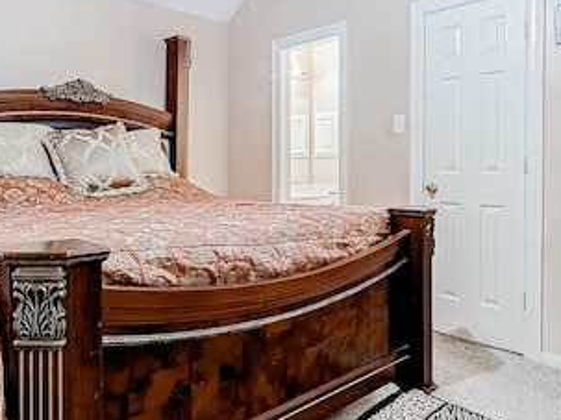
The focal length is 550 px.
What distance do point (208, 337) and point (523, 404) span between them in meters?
1.64

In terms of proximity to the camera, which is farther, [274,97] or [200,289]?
[274,97]

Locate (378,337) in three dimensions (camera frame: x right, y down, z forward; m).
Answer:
(0.41, 0.53, 2.44)

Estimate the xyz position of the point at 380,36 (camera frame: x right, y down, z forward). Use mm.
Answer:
(687, -1208, 3686)

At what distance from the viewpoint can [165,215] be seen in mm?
2400

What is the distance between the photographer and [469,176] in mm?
3350

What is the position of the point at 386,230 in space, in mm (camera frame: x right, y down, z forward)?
(476, 81, 2550)

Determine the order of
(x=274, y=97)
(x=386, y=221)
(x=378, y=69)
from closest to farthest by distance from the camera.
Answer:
(x=386, y=221) < (x=378, y=69) < (x=274, y=97)

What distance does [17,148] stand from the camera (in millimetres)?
3067

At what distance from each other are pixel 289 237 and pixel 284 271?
13 centimetres

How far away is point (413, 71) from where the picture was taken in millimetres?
3531

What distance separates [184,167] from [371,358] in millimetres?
2410

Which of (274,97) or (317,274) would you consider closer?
(317,274)

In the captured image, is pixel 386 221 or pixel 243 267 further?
pixel 386 221

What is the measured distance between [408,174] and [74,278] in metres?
2.77

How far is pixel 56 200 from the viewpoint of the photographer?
9.79 ft

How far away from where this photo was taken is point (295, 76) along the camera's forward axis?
20.3ft

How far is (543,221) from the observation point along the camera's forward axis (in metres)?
3.04

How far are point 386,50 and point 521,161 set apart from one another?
1168 millimetres

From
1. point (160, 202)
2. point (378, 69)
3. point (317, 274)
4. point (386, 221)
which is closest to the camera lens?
point (317, 274)

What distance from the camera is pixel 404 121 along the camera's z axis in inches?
143

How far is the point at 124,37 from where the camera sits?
4.06 meters

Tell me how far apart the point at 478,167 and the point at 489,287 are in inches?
27.5
